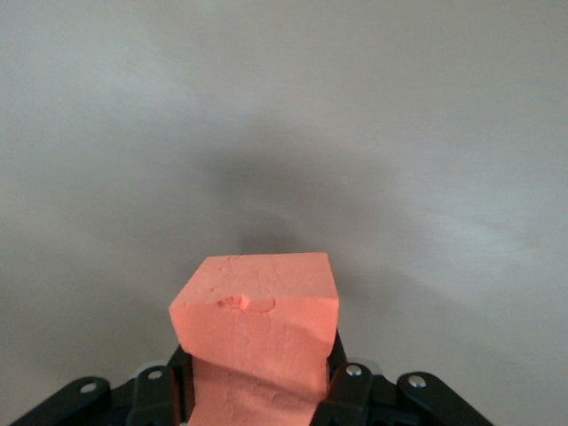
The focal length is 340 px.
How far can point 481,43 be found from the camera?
0.224m

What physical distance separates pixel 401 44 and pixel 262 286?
0.659ft

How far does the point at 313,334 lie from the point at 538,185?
0.641 feet

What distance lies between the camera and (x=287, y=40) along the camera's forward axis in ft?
0.833

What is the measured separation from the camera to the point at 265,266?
0.145m

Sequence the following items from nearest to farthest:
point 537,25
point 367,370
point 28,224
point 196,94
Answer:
point 367,370 < point 537,25 < point 196,94 < point 28,224

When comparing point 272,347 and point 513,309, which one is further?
point 513,309

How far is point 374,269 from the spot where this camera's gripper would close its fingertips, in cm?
11.6

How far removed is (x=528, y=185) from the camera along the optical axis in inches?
8.81

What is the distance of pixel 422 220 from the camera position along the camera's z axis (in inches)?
9.46

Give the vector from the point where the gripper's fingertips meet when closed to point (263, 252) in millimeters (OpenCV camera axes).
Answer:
(-7, -30, 105)

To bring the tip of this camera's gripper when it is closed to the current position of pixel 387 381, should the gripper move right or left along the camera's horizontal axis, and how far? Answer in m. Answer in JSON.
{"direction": "right", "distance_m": 0.045}

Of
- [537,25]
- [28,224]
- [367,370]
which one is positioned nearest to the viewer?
[367,370]

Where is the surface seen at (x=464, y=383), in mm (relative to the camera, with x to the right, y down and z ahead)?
(126, 120, 241)

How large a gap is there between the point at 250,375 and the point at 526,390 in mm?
214

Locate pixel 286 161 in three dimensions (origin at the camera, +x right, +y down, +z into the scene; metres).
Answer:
(0.000, -0.040, 0.260)

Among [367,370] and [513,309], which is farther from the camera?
[513,309]

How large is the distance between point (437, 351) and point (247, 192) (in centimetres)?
18.2

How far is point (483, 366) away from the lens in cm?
23.7

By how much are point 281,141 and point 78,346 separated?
0.266 metres

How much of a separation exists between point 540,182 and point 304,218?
159 mm

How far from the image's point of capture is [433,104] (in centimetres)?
23.4

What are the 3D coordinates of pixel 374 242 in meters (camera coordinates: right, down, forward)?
(0.064, 0.021, 0.249)

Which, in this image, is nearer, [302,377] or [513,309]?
[302,377]

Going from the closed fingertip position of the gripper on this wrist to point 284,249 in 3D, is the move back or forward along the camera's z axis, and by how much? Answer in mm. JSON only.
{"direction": "forward", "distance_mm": 101}

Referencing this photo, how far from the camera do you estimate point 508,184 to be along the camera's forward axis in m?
0.226

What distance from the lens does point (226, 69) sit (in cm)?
26.6
